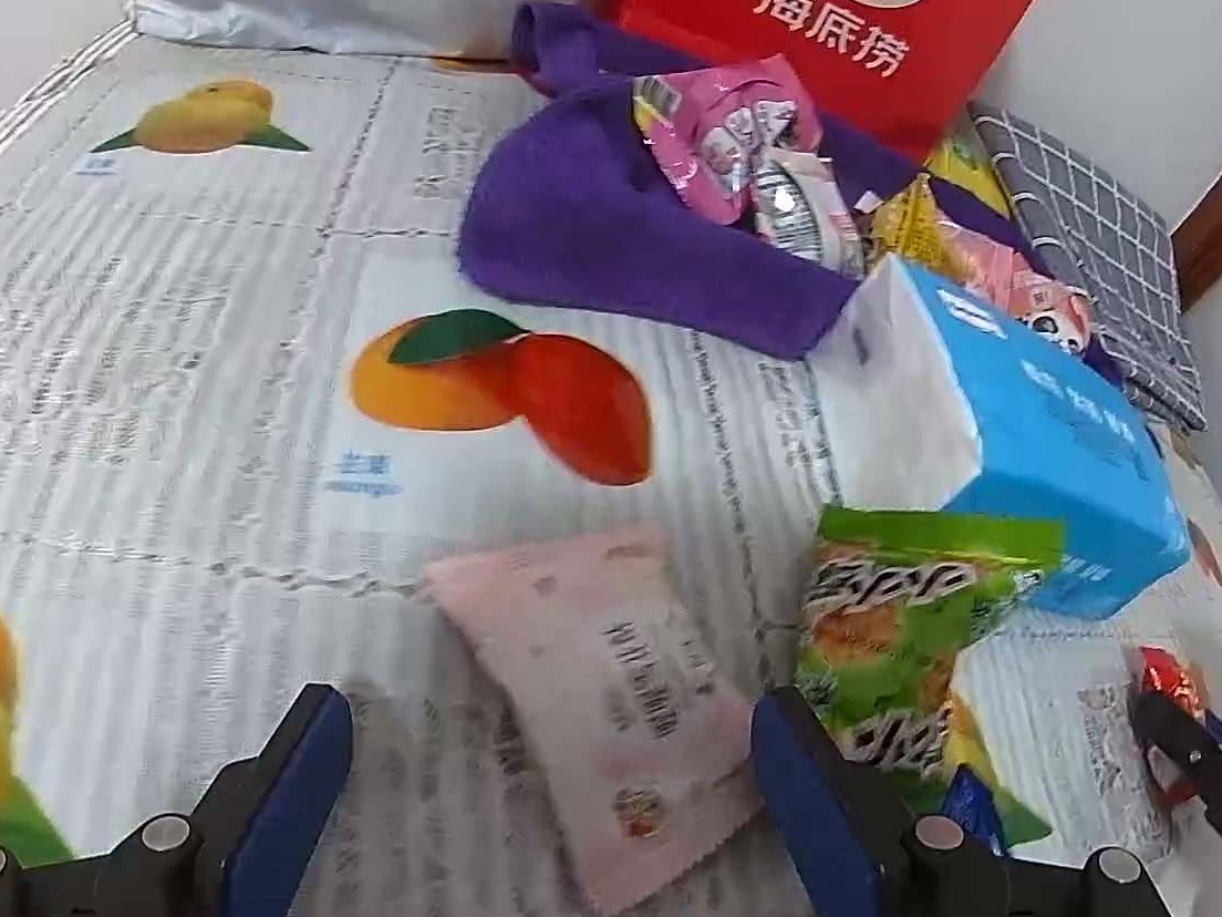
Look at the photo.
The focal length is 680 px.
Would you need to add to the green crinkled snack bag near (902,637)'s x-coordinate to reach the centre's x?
no
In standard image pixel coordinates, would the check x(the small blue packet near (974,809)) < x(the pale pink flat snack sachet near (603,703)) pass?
no
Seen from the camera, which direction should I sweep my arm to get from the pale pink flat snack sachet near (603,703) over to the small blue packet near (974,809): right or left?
right
